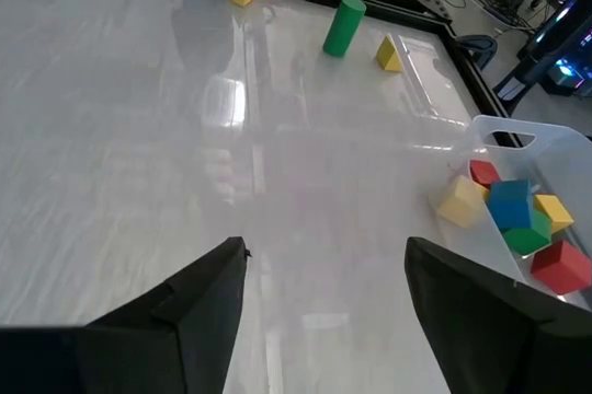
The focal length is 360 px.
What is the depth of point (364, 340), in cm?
25.0
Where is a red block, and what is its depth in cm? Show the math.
Position in the image: (562, 267)
Edges: (549, 287), (577, 250)
Size in the image = √((577 − 549)² + (287 − 250)²) = 46 px
Physical size ≈ 3.9 cm
Depth = focal length × physical size ÷ size in the image = 360 × 3.9 ÷ 46 = 30.5 cm
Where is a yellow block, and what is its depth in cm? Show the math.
Position in the image: (547, 204)
Edges: (542, 194), (563, 227)
Size in the image = √((563 − 542)² + (227 − 194)²) = 39 px
Physical size ≈ 3.6 cm
Depth = focal length × physical size ÷ size in the image = 360 × 3.6 ÷ 39 = 33.2 cm
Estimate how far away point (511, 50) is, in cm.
279.7
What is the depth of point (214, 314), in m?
0.076
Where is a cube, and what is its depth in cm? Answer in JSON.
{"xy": [527, 239], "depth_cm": 30.8}
